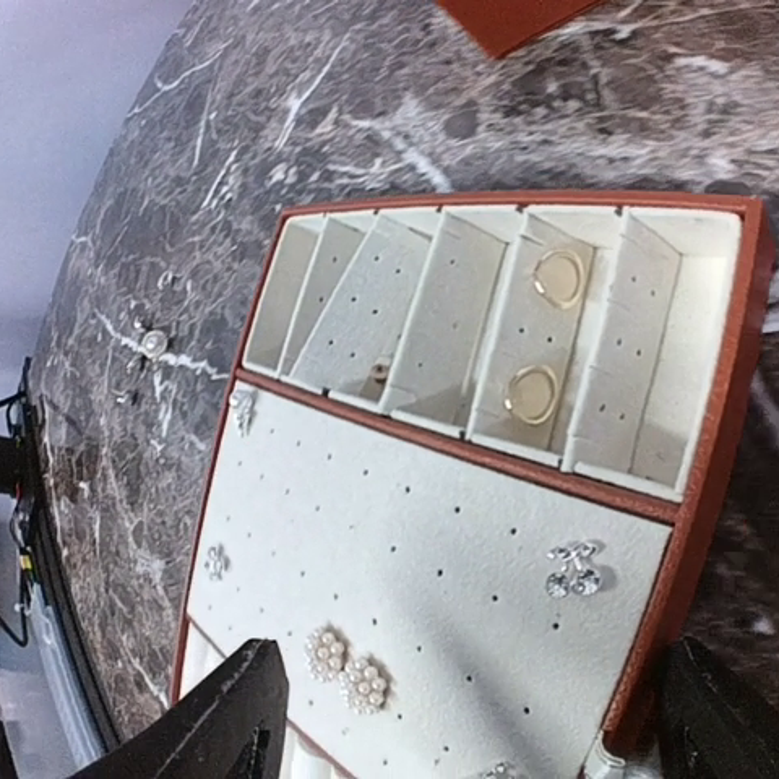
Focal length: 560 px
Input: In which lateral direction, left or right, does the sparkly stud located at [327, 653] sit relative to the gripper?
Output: left
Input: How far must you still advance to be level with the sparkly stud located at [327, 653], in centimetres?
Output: ~2.5 centimetres
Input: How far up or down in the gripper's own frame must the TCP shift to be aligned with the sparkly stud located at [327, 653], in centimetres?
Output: down 2.9 centimetres
